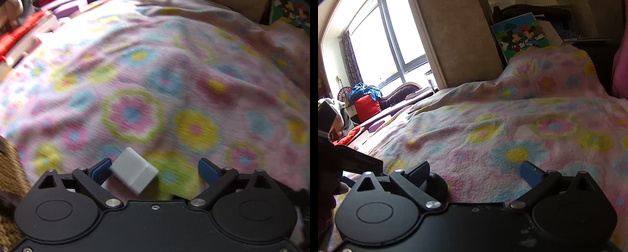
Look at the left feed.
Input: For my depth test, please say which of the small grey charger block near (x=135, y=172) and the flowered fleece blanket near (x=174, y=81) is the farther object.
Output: The flowered fleece blanket lies farther out.
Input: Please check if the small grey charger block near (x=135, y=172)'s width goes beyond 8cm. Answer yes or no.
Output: no
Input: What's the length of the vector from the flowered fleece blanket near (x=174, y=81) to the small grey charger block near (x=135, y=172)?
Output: ~12.7cm
